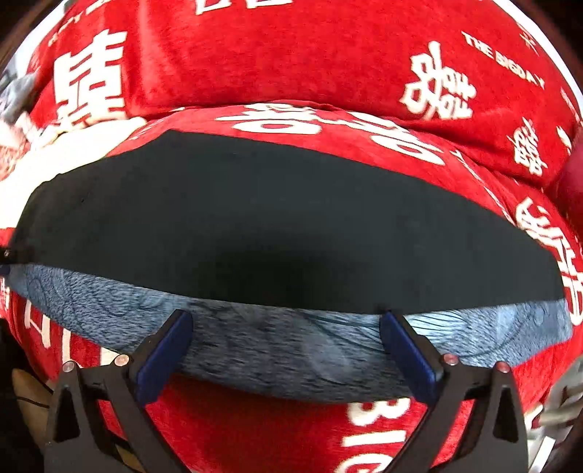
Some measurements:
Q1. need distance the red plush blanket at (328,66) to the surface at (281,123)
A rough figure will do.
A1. 17 centimeters.

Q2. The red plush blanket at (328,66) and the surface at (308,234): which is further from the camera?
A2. The red plush blanket at (328,66).

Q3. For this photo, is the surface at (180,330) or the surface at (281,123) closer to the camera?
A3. The surface at (180,330).

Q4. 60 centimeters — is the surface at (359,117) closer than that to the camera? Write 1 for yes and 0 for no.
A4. 1

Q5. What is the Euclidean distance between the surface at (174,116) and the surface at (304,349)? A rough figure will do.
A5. 47 centimeters.

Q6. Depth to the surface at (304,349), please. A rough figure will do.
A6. 11 centimeters.

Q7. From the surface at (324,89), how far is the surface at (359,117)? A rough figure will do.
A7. 9 centimeters.

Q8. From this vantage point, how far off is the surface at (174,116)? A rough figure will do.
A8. 36 centimeters.

